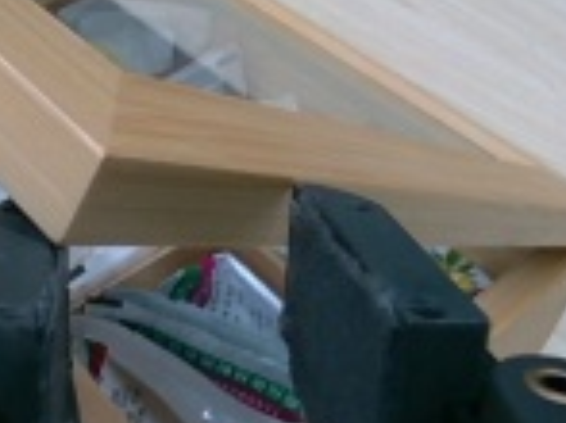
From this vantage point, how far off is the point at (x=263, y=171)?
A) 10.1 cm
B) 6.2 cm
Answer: A) 10.1 cm
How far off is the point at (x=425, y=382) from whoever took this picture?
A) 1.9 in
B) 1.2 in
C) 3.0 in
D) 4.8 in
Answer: C) 3.0 in
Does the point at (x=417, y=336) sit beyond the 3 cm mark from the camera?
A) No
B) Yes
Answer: B) Yes
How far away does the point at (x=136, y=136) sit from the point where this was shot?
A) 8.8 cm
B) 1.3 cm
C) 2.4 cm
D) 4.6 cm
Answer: A) 8.8 cm
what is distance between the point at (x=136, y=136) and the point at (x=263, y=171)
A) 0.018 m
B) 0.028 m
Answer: A) 0.018 m
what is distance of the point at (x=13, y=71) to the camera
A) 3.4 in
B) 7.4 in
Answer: A) 3.4 in
